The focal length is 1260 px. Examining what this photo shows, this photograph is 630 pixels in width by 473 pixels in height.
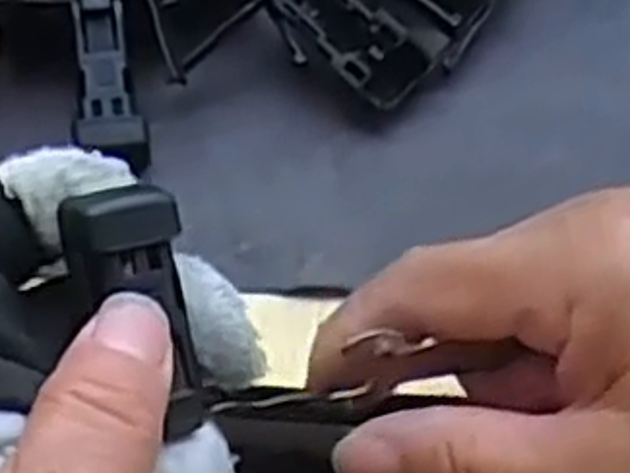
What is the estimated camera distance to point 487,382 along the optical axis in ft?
0.890

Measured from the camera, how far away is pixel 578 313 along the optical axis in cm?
23.9

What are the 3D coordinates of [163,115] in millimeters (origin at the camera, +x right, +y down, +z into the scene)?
(-43, -34, 358)

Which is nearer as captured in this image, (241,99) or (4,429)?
(4,429)

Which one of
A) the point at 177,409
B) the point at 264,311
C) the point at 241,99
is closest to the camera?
the point at 177,409

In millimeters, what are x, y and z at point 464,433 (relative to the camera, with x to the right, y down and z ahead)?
(30, 39, 252)

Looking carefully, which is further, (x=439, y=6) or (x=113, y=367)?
(x=439, y=6)

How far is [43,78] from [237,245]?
8.2 cm

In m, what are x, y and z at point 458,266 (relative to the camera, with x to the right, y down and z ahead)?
(0.029, 0.006, 0.255)

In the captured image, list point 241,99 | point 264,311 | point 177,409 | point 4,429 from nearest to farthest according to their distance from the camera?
1. point 4,429
2. point 177,409
3. point 264,311
4. point 241,99

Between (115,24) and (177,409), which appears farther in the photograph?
(115,24)

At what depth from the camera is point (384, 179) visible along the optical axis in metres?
0.344

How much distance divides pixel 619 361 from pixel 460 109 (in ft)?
0.433

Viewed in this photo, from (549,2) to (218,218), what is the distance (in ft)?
0.384

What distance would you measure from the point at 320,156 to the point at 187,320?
115 mm

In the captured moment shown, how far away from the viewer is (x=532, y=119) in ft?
1.155

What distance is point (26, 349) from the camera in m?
0.235

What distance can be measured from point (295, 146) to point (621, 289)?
13.6cm

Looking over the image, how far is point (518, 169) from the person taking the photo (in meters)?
0.341

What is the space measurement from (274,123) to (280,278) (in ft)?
0.166

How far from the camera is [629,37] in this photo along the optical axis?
0.367m

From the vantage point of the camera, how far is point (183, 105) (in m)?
0.360

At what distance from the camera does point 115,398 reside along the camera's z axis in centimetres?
21.5
